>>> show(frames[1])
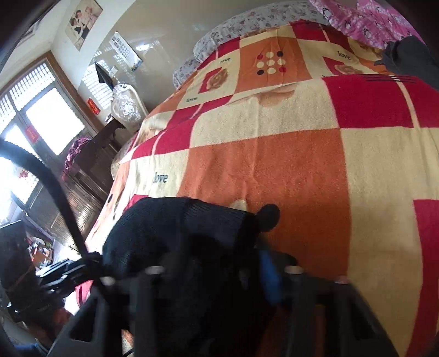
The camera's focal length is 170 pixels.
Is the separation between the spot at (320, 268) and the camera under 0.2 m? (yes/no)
Yes.
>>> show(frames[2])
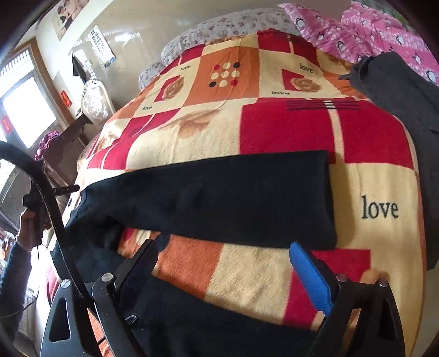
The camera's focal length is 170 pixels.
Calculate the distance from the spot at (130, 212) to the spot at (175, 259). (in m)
0.1 m.
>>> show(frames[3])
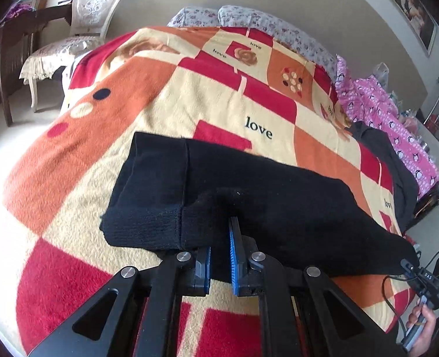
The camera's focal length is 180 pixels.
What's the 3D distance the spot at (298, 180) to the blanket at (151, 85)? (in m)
0.3 m.
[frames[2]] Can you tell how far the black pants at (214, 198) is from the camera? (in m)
0.2 m.
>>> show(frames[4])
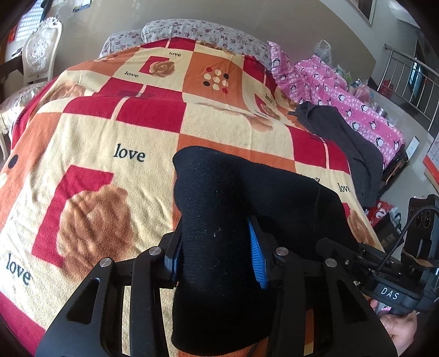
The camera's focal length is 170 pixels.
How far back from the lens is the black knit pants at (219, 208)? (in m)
0.1 m.
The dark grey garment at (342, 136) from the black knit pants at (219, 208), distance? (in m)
0.8 m.
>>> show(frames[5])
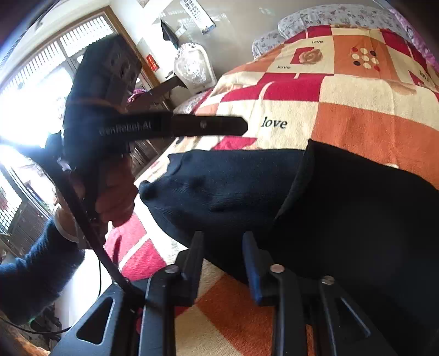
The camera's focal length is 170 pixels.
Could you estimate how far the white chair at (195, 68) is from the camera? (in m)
1.3 m.
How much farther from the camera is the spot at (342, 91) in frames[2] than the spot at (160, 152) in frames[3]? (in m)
0.2 m.
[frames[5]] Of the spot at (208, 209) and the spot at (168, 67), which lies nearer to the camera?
The spot at (208, 209).
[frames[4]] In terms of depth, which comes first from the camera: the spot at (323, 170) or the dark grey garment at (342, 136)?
The spot at (323, 170).
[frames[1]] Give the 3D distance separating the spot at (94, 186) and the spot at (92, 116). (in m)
1.1 m.
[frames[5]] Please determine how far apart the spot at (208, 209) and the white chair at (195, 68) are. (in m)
1.6 m.
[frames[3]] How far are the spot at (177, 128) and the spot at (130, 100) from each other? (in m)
0.1 m.
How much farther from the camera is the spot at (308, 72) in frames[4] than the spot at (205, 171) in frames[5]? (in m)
0.8 m.
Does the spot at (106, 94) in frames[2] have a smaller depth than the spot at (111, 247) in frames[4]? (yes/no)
No.
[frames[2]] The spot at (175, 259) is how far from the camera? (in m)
0.2 m.
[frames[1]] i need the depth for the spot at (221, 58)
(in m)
0.6 m.
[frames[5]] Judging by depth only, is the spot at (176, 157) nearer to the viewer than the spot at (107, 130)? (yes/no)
No.
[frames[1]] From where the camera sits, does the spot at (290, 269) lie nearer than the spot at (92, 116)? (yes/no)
Yes.
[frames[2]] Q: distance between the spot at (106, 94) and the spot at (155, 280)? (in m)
1.6 m.
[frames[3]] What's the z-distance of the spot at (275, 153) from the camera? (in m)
0.3 m.
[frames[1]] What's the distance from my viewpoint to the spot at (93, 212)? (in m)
1.9 m.
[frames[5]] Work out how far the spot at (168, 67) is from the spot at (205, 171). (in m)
2.4 m.
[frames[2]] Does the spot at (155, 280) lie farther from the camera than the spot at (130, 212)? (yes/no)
No.
